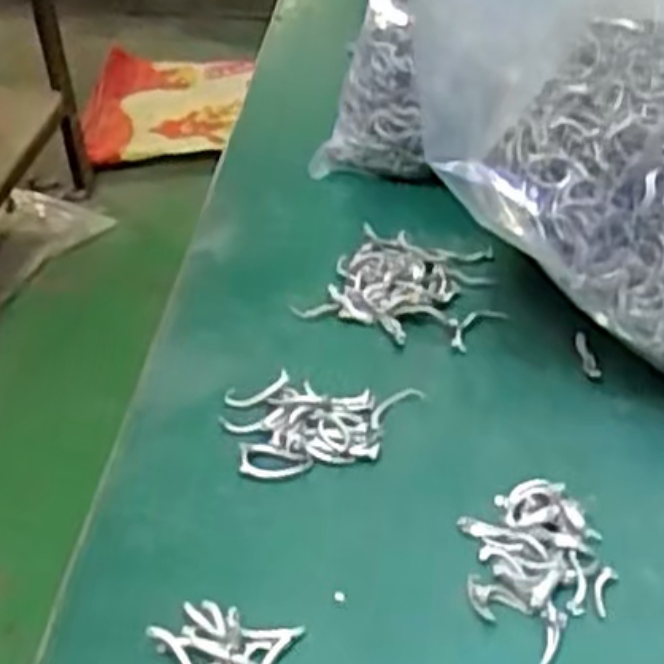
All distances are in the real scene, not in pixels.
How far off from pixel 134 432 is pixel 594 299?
0.21 metres

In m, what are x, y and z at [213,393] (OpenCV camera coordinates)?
(-0.054, 0.027, 0.495)

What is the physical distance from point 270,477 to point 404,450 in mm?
59

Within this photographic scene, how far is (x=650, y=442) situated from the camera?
0.47m

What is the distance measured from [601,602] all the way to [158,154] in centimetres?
171.5

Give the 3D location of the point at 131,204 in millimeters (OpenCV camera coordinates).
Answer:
(-361, -232, 1924)

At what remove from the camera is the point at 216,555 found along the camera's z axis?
16.89 inches

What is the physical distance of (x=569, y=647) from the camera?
389mm

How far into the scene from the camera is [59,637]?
401mm

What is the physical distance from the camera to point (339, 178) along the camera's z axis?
0.64 m

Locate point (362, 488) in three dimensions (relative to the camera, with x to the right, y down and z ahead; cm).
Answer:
(1.3, 6.5, 45.1)

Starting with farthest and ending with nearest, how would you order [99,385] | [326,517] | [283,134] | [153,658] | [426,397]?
[99,385] > [283,134] > [426,397] > [326,517] > [153,658]

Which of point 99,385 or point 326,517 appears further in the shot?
point 99,385

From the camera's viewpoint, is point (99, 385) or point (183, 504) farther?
point (99, 385)

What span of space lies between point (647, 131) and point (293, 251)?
0.21 meters

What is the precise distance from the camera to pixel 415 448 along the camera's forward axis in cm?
46.9

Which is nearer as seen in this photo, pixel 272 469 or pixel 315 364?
pixel 272 469

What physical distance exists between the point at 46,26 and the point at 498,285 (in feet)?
5.18

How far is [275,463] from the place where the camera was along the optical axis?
46.3 cm

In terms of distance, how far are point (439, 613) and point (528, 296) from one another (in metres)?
0.20

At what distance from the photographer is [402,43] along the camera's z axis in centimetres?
58.2

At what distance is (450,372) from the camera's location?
50.4cm

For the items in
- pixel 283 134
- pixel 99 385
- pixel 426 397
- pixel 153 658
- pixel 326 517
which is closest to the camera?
pixel 153 658
